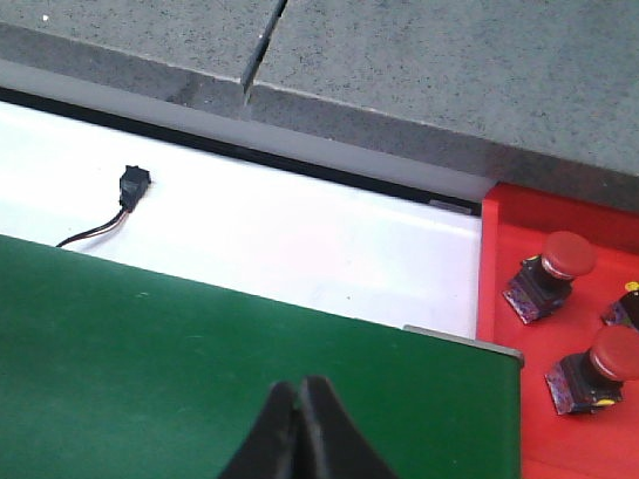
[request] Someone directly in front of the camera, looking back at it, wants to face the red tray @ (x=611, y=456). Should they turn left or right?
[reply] left
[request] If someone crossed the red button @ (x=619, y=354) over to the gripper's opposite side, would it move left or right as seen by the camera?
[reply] left
